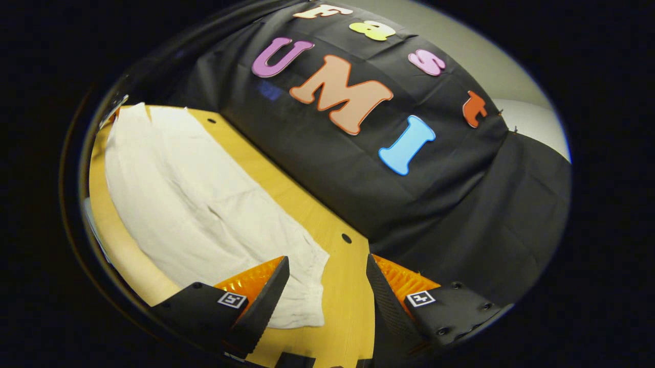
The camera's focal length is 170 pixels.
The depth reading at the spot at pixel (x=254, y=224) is 351 millimetres.
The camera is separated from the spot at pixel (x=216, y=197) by 316 millimetres.
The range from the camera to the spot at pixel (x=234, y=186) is 404 millimetres.
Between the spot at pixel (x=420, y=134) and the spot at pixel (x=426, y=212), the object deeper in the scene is the spot at pixel (x=426, y=212).
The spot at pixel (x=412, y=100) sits 539 millimetres from the camera.
